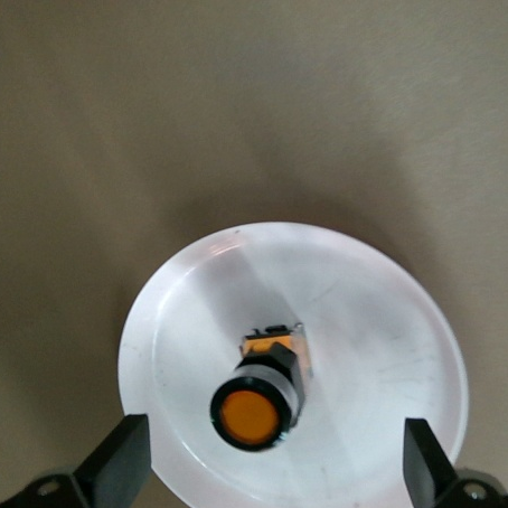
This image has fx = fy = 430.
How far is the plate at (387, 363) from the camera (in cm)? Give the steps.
Actual size ≈ 18.6 cm
Edge pixels: (119, 379), (466, 379)
Apparent size = 466 − 119 = 347 px
Depth = focal length × actual size ÷ apparent size = 430 × 18.6 ÷ 347 = 23.0 cm
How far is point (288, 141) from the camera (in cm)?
21.6
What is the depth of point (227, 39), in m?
0.21
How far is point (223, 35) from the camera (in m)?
0.21
